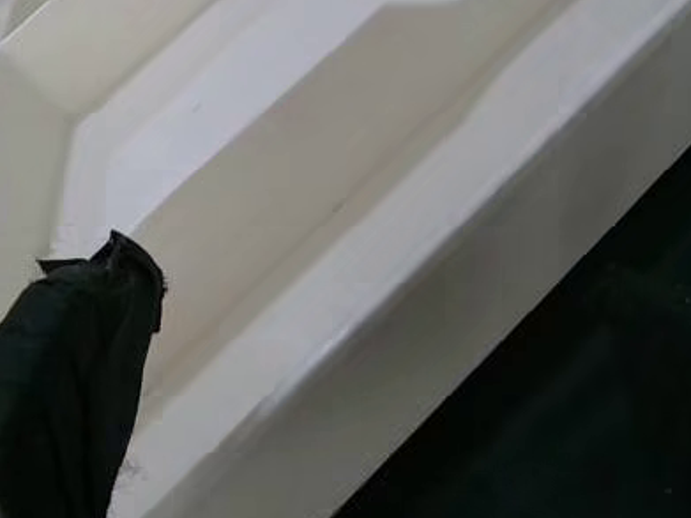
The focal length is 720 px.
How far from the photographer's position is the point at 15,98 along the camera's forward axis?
191 millimetres

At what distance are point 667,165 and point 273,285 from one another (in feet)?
0.25

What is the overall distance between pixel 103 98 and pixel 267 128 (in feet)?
0.33

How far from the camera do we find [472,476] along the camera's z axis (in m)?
0.12

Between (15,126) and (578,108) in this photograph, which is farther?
(15,126)

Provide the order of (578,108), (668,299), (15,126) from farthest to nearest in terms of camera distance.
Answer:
(15,126), (578,108), (668,299)

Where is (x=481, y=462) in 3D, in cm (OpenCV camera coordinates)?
(2.2, 3.3, 12.2)

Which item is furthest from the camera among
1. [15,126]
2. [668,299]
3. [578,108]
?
[15,126]

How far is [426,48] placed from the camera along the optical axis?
0.461ft

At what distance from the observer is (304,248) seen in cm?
14.3

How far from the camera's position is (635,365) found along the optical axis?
96 mm

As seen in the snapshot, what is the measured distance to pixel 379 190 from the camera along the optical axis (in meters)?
0.14

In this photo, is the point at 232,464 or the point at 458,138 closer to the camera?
the point at 232,464

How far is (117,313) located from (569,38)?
107mm

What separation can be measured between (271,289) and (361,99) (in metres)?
0.04

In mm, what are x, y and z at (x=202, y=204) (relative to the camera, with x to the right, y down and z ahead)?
(-26, -10, 133)

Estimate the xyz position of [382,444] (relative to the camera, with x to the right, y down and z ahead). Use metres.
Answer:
(0.006, 0.031, 0.125)

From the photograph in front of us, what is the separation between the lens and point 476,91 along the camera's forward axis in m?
0.15

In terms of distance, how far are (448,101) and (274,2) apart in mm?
85

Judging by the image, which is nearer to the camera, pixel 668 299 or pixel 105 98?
pixel 668 299

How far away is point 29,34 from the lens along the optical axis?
0.646ft

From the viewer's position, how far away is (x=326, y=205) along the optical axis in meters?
0.14

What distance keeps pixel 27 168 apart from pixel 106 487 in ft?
0.41
